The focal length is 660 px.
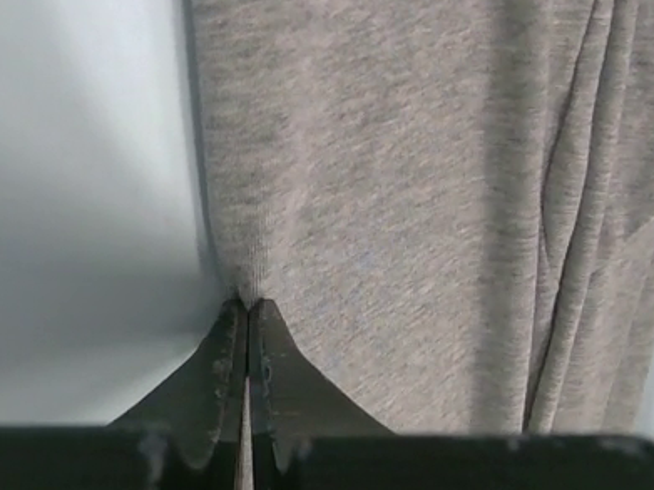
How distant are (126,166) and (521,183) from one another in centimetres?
13.4

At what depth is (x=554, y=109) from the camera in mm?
223

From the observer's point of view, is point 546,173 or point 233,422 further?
point 546,173

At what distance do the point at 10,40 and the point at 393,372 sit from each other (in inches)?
5.68

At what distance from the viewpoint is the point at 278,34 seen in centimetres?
13.1

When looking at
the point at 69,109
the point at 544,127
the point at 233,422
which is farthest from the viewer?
the point at 544,127

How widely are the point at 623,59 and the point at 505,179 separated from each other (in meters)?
0.071

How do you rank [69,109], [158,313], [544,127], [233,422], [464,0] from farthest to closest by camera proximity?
[544,127] > [464,0] > [158,313] > [69,109] > [233,422]

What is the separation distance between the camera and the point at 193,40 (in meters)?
0.120

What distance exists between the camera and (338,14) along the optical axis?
14.1 centimetres

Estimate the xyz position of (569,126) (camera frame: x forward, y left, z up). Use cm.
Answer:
(22.9, -8.1, 4.1)

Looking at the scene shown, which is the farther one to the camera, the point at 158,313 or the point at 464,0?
the point at 464,0

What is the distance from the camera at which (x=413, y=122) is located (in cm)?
17.2

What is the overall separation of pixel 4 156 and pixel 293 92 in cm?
6.1

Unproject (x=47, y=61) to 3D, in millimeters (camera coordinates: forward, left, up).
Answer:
(101, 45, 30)

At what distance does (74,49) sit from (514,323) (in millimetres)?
181

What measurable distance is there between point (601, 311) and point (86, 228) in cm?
24.1

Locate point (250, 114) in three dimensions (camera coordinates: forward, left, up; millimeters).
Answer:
(132, 16, 27)

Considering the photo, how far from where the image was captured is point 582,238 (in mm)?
261

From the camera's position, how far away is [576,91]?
0.226 m

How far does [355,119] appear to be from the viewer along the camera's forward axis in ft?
0.511

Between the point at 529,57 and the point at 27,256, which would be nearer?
the point at 27,256

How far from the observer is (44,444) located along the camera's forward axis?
3.3cm
